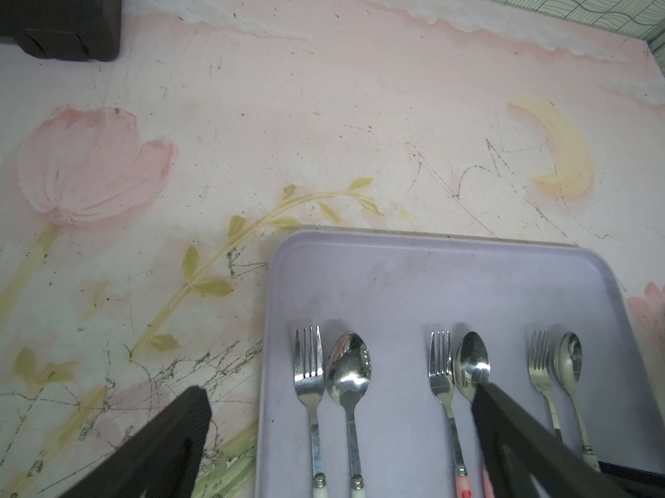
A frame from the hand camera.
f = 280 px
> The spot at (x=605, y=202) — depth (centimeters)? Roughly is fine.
36 cm
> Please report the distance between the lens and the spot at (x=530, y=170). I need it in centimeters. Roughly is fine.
35 cm
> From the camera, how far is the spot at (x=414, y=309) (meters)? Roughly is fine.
0.26 m
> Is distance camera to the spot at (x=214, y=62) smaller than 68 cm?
Yes
